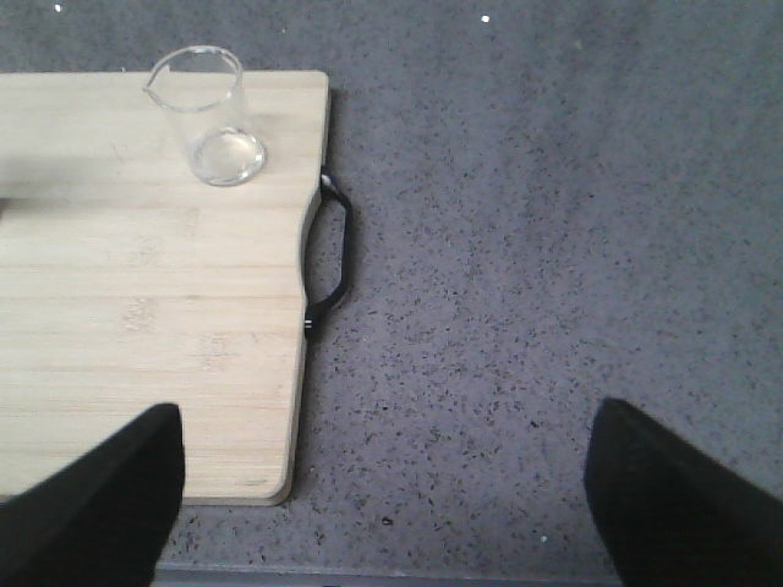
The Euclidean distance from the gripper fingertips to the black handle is 20 cm.
